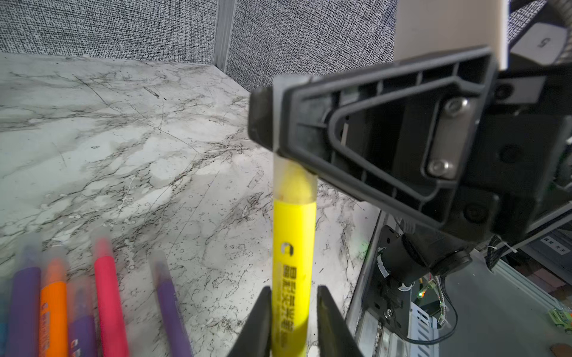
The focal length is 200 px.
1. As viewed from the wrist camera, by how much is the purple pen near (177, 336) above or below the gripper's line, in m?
Down 0.114 m.
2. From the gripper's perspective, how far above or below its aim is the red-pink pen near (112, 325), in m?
Down 0.093 m.
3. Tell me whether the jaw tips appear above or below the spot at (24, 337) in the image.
Above.
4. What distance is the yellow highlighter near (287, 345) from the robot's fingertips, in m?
0.020 m.
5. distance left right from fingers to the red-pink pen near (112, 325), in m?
Left 0.156 m.
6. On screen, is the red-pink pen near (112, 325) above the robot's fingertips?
No.
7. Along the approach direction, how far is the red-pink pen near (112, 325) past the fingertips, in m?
0.039 m.
